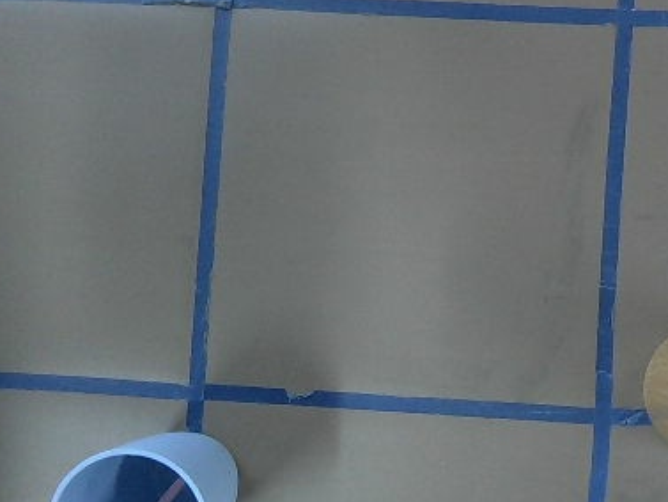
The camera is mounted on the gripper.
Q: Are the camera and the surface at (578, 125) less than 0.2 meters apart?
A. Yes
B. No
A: B.
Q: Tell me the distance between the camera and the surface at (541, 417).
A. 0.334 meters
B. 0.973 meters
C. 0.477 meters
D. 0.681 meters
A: C.
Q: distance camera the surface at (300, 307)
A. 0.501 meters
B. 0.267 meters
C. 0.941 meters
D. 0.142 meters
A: A.
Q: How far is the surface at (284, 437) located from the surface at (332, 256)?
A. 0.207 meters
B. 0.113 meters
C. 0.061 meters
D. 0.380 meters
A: B.
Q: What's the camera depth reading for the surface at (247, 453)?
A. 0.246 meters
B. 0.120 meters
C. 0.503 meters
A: C.
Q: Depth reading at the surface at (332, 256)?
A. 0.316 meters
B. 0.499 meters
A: B.
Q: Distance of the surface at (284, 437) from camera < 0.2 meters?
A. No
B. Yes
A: A.
